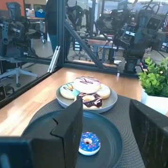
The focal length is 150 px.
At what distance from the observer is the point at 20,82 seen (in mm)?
2917

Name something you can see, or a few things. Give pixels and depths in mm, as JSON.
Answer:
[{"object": "white pot", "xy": [156, 102], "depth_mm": 390}, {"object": "dark plate", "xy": [48, 128], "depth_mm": 66}]

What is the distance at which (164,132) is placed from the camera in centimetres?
6.5

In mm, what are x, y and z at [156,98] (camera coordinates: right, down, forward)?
(187, 37, 384)

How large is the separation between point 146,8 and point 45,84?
0.528m

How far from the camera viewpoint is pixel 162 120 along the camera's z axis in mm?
75

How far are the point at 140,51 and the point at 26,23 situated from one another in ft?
1.976

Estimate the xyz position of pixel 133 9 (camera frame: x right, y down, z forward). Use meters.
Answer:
(0.219, -0.327, 0.653)

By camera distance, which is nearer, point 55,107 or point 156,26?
point 55,107

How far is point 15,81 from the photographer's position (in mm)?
2986

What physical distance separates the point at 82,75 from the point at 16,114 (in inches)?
14.91

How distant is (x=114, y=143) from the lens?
0.995 ft

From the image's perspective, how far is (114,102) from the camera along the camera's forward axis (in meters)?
0.457

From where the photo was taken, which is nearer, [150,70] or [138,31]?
[150,70]

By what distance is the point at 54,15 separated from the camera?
76.8 cm

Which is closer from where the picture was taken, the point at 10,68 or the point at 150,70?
the point at 150,70

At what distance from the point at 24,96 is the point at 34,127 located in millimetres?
203

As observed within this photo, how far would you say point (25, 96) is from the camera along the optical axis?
1.632 feet
